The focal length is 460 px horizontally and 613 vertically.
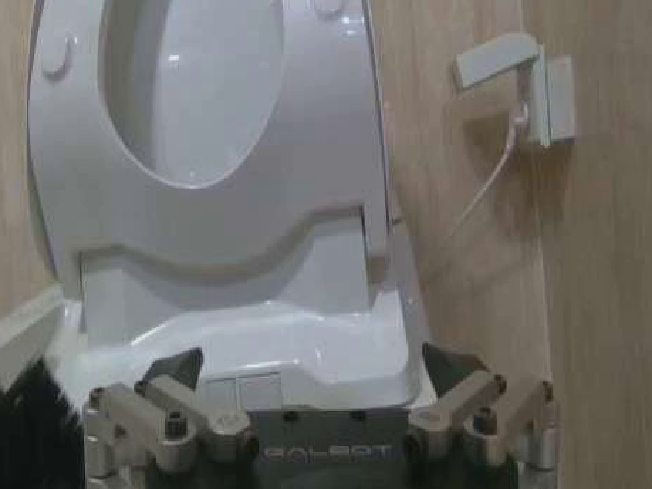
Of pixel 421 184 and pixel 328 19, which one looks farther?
pixel 421 184

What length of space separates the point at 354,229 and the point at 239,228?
0.315 ft

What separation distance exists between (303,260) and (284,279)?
2.1 cm

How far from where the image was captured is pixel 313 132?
363 millimetres

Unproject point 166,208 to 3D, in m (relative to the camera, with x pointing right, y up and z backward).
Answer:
(-0.136, 0.023, -0.381)

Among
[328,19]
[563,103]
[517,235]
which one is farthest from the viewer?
[517,235]

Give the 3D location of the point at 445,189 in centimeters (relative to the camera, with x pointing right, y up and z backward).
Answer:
(19.4, 6.9, -76.9)

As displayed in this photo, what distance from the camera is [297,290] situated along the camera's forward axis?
39.7 cm

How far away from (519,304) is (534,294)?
28mm

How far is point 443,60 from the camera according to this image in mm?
771

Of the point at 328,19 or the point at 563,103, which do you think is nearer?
the point at 328,19

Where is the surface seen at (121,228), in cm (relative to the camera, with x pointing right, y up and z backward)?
(-18.2, 1.1, -39.4)

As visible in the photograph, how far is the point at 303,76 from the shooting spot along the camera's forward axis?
358 mm

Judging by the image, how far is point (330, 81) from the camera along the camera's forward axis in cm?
35.9

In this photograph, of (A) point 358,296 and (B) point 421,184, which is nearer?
(A) point 358,296

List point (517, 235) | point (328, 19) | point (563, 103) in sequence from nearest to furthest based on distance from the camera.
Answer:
point (328, 19), point (563, 103), point (517, 235)

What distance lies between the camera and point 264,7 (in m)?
0.423

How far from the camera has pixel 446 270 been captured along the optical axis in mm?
760

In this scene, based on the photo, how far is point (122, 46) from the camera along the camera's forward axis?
41.9 centimetres

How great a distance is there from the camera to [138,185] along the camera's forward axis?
38.1cm

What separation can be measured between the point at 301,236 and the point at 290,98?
3.48 inches

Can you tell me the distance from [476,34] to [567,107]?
0.628ft

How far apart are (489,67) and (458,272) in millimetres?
275
